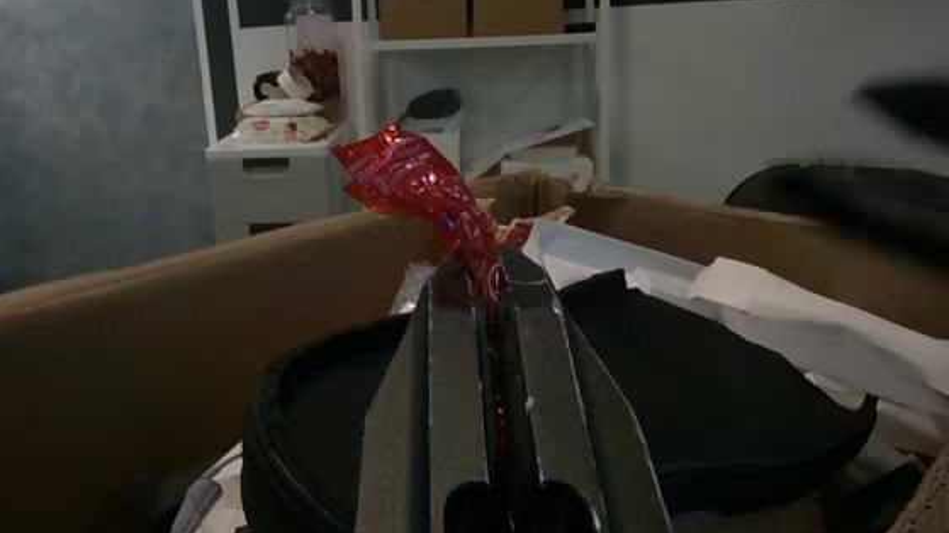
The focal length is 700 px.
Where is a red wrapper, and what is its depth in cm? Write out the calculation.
Pixel: (421, 185)
Edges: (355, 141), (498, 252)
Apparent span = √((498 - 355)² + (252 - 141)²) = 181 px
True span ≈ 2.5 cm
Depth = focal length · true span / apparent span = 700 · 2.5 / 181 = 9.7 cm
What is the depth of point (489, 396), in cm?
7.5
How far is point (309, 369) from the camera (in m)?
0.170
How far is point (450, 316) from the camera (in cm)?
8.7
